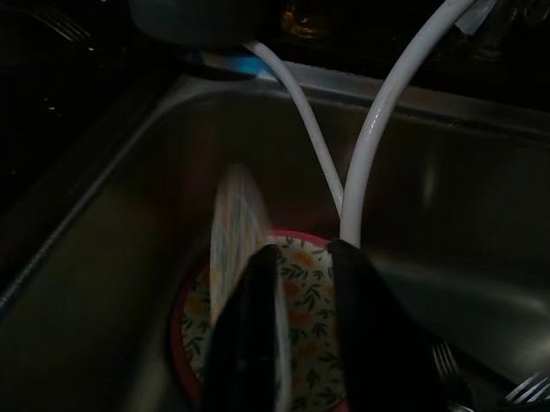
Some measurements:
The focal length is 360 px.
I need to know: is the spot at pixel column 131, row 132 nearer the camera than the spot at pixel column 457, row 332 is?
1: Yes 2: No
1
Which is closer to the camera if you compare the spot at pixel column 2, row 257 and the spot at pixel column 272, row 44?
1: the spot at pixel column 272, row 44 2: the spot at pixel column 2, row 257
2
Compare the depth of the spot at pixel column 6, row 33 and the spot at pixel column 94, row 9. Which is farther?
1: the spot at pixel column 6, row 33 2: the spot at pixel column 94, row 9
2
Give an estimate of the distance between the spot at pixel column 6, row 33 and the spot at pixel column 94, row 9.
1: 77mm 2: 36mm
1
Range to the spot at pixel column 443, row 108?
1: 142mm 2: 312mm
2
